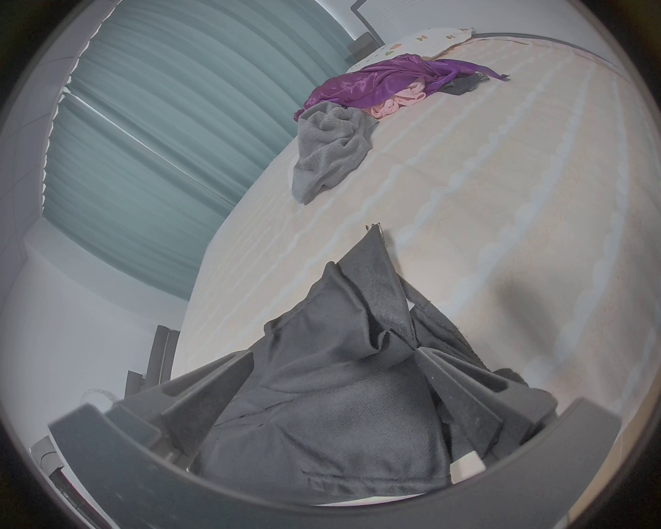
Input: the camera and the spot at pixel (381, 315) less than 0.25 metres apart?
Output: Yes
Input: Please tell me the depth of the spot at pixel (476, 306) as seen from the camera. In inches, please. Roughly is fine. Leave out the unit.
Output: 4
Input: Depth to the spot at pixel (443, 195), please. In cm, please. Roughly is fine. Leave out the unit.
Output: 15
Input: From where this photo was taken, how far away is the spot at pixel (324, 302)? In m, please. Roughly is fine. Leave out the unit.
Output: 0.19
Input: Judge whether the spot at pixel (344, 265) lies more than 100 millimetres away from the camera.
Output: Yes
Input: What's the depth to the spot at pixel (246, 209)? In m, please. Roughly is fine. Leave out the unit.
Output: 0.73
